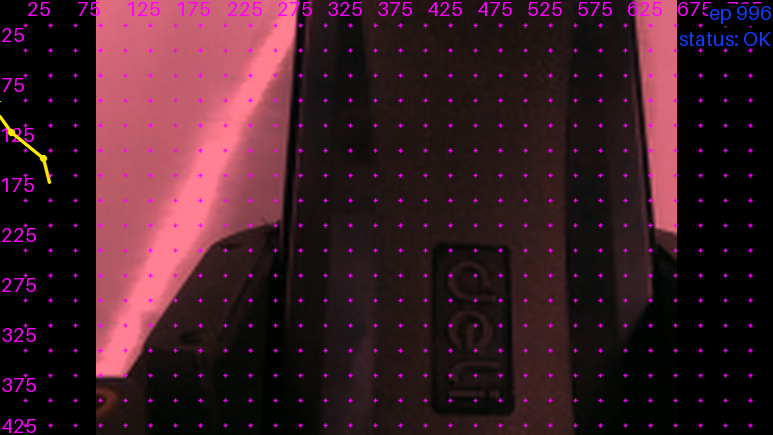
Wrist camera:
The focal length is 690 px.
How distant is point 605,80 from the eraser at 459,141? approx 2.1 centimetres
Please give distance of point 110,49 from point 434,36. 7.4 centimetres or so.
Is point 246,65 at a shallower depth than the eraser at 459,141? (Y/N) N
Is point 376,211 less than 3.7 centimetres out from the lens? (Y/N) N
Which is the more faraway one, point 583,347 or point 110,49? My answer is point 110,49.
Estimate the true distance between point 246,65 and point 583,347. It's about 8.5 centimetres.
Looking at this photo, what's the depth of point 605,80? 8.8 centimetres or so.
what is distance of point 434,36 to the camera The depth is 8.8 centimetres.
